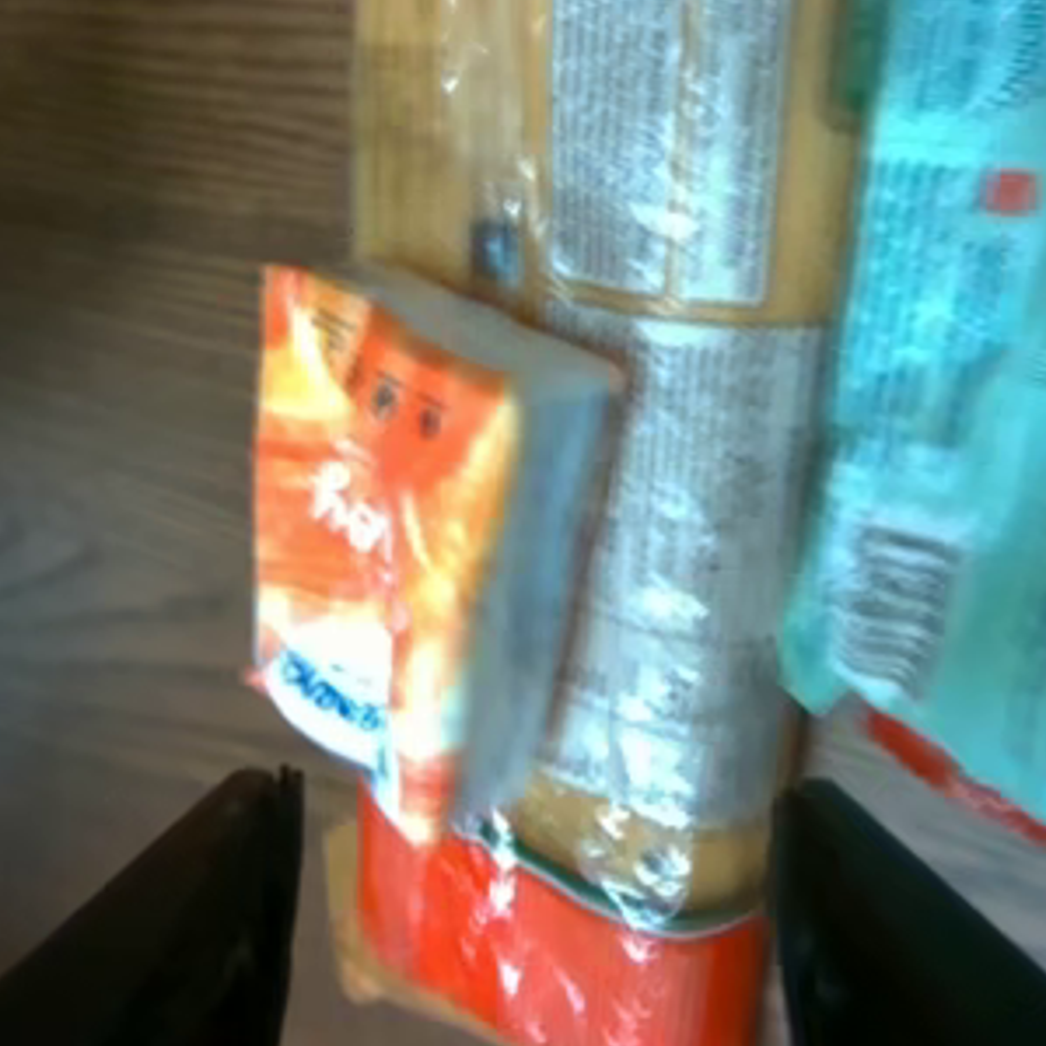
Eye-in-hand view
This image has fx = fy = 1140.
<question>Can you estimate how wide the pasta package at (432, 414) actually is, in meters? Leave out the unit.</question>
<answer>0.049</answer>
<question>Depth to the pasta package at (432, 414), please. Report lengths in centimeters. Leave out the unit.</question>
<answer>14.9</answer>
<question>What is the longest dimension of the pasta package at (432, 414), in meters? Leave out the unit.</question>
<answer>0.073</answer>
